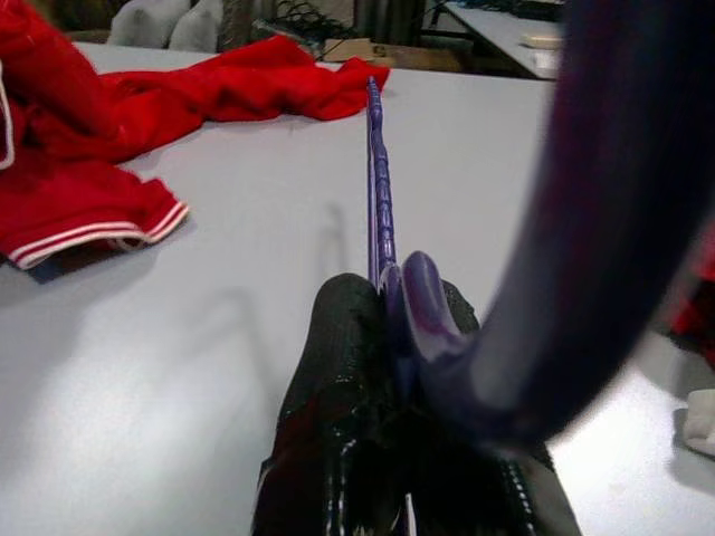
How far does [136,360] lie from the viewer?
214 mm

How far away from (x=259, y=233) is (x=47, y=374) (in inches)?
5.63

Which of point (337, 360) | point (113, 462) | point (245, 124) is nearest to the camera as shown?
point (337, 360)

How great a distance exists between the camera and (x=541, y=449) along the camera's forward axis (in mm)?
66

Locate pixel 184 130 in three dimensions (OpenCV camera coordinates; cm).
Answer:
(-16.0, -12.5, 42.1)

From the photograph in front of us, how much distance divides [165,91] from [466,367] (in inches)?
17.06

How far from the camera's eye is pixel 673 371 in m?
0.24

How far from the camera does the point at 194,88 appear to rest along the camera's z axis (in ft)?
1.40

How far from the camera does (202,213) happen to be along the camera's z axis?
31.7 centimetres

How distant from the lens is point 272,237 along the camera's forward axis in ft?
0.99

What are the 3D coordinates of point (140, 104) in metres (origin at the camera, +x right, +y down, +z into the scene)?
(-0.189, -0.140, 0.395)

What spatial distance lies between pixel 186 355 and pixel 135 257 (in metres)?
0.09

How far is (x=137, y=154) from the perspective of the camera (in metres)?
0.38

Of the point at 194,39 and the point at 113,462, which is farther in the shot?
the point at 194,39

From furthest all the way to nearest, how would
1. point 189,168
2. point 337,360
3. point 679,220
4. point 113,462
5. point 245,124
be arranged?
point 245,124 → point 189,168 → point 113,462 → point 337,360 → point 679,220

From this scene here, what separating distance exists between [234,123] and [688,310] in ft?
1.33

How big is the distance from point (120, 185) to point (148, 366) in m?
0.15

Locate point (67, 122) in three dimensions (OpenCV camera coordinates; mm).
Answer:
(-216, -106, 338)

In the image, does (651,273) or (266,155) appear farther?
(266,155)

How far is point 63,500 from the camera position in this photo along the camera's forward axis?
0.16m

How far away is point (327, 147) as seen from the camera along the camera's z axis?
0.42 meters

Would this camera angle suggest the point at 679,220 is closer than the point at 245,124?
Yes
